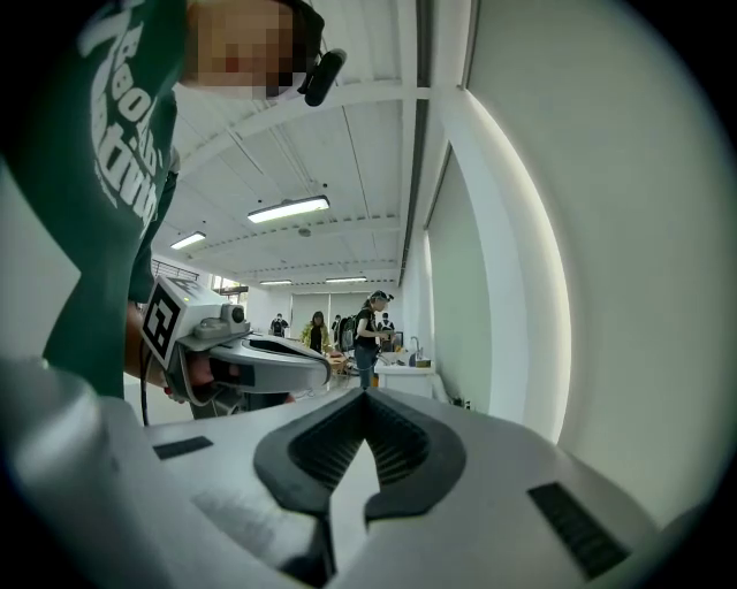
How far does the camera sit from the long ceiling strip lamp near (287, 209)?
About 6.2 ft.
